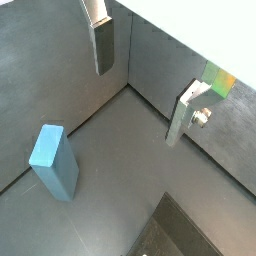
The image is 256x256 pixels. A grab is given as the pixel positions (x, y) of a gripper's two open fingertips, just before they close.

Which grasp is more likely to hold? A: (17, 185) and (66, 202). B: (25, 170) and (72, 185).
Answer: B

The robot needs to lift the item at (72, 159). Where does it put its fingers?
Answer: [[36, 193], [76, 134]]

